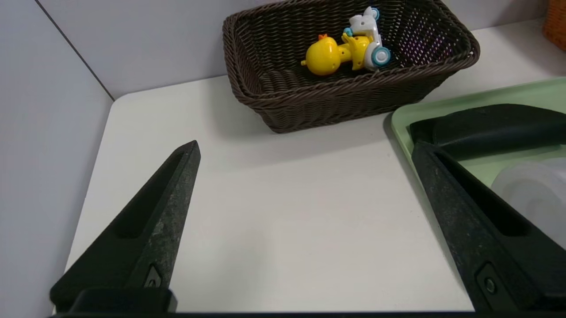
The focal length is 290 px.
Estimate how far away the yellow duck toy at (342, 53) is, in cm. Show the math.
True size: about 8.9 cm
Opposite edges: (306, 56), (365, 52)
Size in pixels = sqrt((365 - 306)^2 + (56 - 52)^2) = 59 px
Depth = focal length * true size / size in pixels = 290 * 8.9 / 59 = 43.7 cm
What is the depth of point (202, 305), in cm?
29.2
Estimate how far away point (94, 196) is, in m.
0.387
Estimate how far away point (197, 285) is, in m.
0.305
